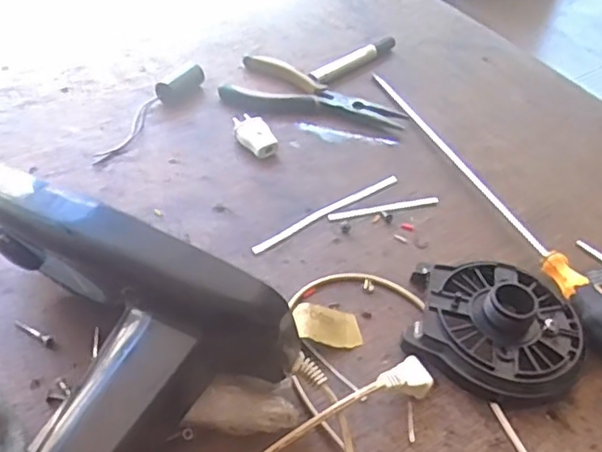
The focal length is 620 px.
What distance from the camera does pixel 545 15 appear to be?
2.46 meters

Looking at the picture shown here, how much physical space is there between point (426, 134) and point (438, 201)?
94 mm

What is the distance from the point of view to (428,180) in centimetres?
58.5

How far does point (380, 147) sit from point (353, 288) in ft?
0.59

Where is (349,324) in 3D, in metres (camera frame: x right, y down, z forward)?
(0.035, 0.072, 0.456)

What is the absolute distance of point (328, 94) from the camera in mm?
644

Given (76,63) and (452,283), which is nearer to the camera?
(452,283)

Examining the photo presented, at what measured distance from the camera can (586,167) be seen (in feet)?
2.08

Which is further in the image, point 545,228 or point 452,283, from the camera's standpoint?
point 545,228

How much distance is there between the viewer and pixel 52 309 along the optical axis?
1.456ft

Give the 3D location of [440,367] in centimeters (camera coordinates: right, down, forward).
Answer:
(9.7, 9.8, 43.0)

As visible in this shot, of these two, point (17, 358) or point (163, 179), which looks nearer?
point (17, 358)

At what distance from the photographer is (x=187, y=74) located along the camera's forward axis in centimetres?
62.5

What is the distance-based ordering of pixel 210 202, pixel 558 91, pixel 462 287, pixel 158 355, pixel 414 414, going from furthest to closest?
1. pixel 558 91
2. pixel 210 202
3. pixel 462 287
4. pixel 414 414
5. pixel 158 355

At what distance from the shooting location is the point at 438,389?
0.43 metres

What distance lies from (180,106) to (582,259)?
1.326 feet

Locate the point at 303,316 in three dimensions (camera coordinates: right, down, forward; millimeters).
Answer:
(2, 65, 444)

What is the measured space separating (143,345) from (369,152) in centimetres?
32.6

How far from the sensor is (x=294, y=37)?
739mm

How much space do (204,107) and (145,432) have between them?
0.38 metres

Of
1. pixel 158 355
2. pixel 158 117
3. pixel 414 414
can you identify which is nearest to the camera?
pixel 158 355

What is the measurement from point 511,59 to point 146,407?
0.61m

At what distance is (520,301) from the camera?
467 mm
